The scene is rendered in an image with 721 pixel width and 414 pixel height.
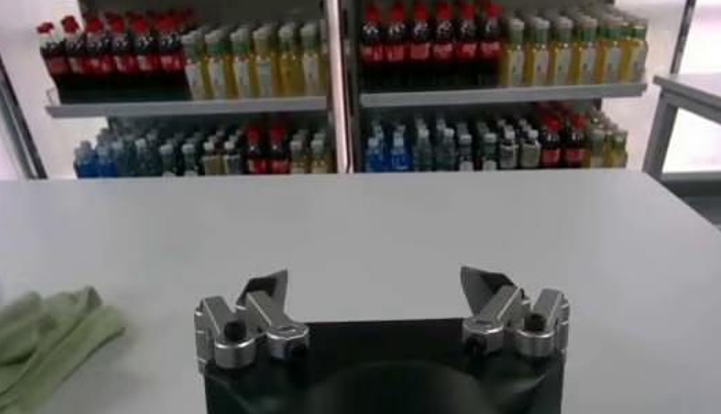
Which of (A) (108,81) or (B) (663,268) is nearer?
(B) (663,268)

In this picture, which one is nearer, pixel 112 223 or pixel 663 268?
pixel 663 268

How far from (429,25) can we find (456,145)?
14.69 inches

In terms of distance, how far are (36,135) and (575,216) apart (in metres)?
2.401

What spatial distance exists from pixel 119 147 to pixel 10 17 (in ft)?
3.308

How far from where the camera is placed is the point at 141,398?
0.309m

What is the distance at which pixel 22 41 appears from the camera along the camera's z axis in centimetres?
196.2

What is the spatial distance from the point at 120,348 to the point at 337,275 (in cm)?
18.2

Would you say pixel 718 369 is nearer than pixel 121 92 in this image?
Yes

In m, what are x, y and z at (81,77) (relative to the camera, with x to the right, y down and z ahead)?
(-0.832, -0.387, 1.390)

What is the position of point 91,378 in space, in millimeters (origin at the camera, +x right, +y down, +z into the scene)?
(-190, 122, 328)

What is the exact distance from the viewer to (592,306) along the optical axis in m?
0.362

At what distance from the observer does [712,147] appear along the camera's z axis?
1.847 metres

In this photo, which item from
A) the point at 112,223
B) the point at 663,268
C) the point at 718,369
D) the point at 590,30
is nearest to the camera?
the point at 718,369

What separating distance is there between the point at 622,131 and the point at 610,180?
932mm

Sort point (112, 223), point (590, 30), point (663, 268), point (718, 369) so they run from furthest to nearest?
point (590, 30)
point (112, 223)
point (663, 268)
point (718, 369)

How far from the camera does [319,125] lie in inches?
62.56

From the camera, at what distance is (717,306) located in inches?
13.72

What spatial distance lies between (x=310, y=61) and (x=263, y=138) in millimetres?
303

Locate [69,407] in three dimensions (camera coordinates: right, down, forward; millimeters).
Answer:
(-192, 133, 306)

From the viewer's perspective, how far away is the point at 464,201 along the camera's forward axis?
1.782 ft

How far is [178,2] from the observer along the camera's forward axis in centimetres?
153.9

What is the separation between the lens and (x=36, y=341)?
35.3cm
